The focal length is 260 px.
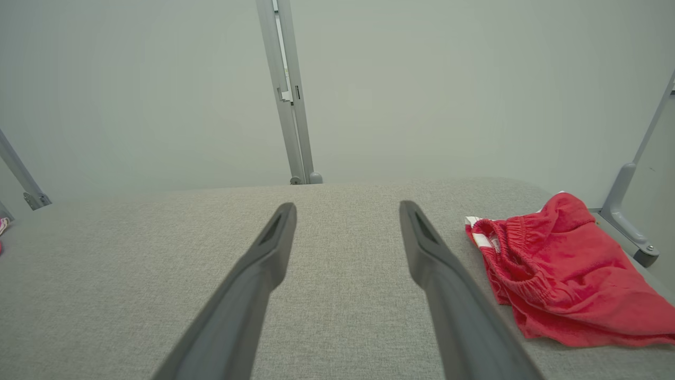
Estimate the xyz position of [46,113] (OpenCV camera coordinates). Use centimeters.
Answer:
(-90.8, -23.9, 77.1)

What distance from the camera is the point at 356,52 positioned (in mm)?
652

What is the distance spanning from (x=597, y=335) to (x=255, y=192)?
0.48 m

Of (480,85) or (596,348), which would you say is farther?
(480,85)

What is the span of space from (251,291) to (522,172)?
3.002 feet

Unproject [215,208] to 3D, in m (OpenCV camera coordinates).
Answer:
(-0.209, 0.032, 0.447)

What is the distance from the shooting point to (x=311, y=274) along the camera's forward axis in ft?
0.98

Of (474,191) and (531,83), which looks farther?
(531,83)

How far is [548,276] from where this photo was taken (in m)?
0.21

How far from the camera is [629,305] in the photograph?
7.65 inches

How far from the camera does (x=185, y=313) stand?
267 mm

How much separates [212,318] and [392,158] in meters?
0.76

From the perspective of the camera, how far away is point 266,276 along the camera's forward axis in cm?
8.0

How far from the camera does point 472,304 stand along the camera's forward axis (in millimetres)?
67

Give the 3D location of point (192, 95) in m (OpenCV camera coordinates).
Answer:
(-0.405, -0.264, 0.722)

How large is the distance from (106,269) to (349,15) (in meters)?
0.68

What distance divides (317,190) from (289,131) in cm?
34.6

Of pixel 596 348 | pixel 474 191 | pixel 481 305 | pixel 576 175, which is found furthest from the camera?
pixel 576 175

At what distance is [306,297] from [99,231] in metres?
0.38

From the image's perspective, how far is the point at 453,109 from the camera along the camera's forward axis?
27.62 inches

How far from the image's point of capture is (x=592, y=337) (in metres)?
0.20

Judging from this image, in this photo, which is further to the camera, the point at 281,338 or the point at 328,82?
the point at 328,82

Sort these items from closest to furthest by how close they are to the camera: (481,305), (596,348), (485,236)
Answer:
(481,305) < (596,348) < (485,236)
